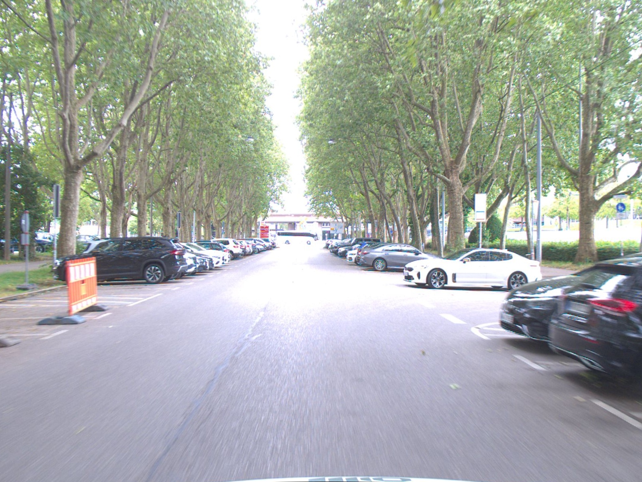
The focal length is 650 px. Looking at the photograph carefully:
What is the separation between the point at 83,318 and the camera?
1239 centimetres

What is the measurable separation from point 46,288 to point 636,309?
68.7ft

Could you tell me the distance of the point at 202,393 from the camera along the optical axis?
660 centimetres

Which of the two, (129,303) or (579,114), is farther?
(579,114)

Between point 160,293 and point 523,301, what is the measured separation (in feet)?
41.0

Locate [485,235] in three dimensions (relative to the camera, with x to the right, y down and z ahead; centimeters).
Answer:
(1408, -40, 5531)

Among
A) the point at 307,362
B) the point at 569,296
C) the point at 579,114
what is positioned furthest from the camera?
the point at 579,114

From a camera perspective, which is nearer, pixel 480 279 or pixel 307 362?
pixel 307 362

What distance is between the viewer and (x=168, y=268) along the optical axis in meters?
23.3

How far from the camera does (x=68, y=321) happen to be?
473 inches

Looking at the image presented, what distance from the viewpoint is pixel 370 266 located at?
3361 centimetres

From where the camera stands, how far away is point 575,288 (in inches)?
299

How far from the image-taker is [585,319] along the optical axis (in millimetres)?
7194

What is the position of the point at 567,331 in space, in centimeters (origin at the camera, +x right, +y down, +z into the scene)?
(282, 99, 739)

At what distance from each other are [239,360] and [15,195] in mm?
36125

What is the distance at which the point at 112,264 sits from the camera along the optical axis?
23280 millimetres

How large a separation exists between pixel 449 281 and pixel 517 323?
12.5 m

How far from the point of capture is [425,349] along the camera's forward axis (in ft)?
30.5

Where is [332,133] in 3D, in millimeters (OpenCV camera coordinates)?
(784, -7357, 46583)

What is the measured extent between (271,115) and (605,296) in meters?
58.3

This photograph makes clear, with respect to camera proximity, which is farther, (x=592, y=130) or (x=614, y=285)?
(x=592, y=130)

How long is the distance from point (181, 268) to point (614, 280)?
1844 centimetres

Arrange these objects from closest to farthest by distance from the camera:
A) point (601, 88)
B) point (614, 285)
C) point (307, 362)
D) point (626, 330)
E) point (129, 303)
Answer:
point (626, 330), point (614, 285), point (307, 362), point (129, 303), point (601, 88)
